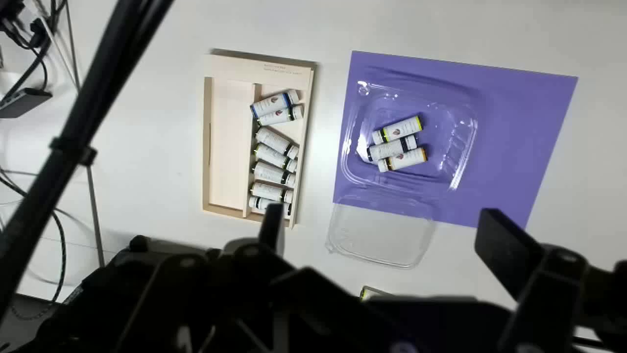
Quick one: depth of the wooden tray located at (228, 146)?
[a] 308 mm
[b] 942 mm
[c] 447 mm
[d] 649 mm
-> [d]
How far into the scene is the divider located at (249, 157), counting from the camera?
[a] 343 mm
[b] 1153 mm
[c] 187 mm
[d] 628 mm
-> [d]
I need to know if the purple mat located at (529, 122) is closer than 200 mm to the camera.
[a] No
[b] Yes
-> [a]
Between pixel (545, 122) and pixel (333, 235), which is nearer the lens?
[a] pixel (333, 235)
[b] pixel (545, 122)
-> [b]
